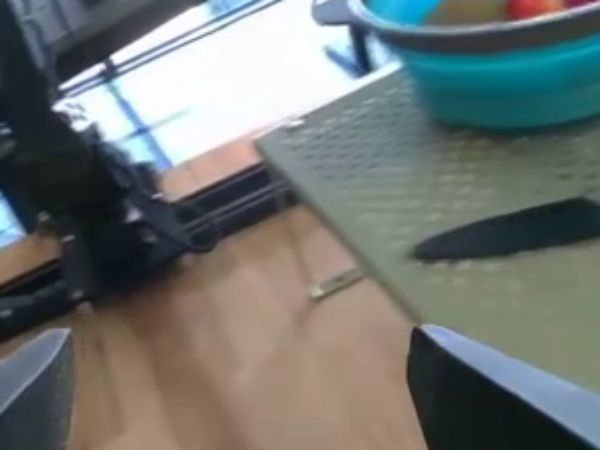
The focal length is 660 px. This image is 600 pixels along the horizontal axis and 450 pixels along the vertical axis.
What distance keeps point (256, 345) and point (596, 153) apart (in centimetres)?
28.0

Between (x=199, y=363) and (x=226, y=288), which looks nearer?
(x=199, y=363)

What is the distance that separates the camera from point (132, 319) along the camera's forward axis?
0.58 m

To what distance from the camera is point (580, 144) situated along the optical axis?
0.36m

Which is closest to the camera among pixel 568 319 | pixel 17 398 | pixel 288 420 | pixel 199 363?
pixel 17 398

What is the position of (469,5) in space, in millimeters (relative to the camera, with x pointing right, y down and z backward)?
(100, -133, -421)

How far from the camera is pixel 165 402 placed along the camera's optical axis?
0.49 meters

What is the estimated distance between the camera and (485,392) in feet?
0.29

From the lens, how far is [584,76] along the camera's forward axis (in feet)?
1.11

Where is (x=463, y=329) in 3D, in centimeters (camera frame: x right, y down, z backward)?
(6.6, 4.4, -28.7)

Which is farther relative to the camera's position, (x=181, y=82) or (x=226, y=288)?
(x=181, y=82)

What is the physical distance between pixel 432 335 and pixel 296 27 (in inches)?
135.09

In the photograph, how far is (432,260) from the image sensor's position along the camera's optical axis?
0.32 m

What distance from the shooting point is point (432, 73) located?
36.7 cm

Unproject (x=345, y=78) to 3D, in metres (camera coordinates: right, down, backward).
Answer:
(0.172, -0.603, -2.770)

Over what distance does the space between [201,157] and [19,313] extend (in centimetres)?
29.5

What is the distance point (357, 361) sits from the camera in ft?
1.59

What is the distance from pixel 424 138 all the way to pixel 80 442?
33.4 centimetres

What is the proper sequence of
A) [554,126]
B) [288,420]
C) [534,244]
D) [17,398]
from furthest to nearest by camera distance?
[288,420] → [554,126] → [534,244] → [17,398]

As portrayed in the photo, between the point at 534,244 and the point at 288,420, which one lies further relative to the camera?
the point at 288,420

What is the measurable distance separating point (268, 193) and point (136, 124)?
2491 mm

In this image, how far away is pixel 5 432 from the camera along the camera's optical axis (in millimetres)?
69
